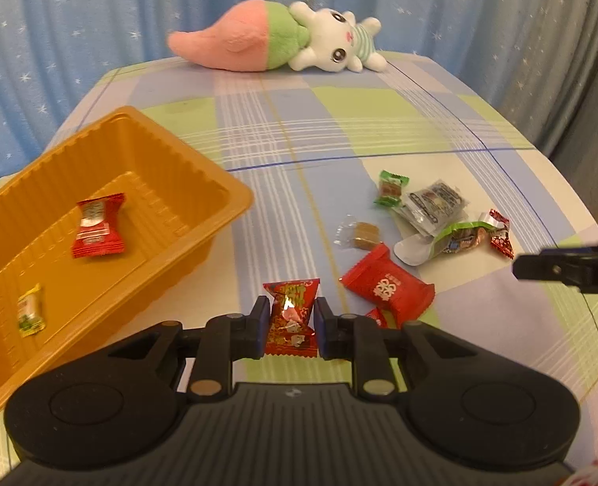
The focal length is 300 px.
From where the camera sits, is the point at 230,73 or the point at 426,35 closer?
the point at 230,73

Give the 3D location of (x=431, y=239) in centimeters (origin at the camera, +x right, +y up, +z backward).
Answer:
(12.2, 0.3, -25.4)

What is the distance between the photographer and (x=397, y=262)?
0.789 feet

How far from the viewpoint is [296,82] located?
423mm

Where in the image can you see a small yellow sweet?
(30, 311)

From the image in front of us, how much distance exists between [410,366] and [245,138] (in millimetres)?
307

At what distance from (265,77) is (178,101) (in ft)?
0.491

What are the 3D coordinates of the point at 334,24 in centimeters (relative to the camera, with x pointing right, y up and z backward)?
(6.1, 36.0, -39.1)

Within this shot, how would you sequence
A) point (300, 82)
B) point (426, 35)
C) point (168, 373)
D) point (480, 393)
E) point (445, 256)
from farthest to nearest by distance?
point (426, 35) > point (300, 82) > point (445, 256) > point (168, 373) > point (480, 393)

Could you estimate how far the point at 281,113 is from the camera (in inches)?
14.26

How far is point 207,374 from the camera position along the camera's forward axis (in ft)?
0.216

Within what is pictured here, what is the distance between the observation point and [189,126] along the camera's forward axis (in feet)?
1.099

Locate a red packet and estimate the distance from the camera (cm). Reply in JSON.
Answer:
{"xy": [99, 225], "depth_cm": 20.5}

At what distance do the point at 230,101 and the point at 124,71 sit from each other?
0.339 m

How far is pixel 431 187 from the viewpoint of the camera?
26.7cm

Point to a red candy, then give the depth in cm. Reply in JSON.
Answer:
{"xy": [291, 317], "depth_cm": 14.5}

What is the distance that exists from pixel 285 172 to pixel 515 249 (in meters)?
0.262

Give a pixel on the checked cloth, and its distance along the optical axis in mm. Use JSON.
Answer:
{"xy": [340, 131], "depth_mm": 345}

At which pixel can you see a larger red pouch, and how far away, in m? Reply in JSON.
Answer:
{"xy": [386, 288], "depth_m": 0.200}

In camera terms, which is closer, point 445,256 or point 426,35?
point 445,256

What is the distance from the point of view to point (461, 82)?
52.0 centimetres

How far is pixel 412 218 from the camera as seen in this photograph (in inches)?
9.61
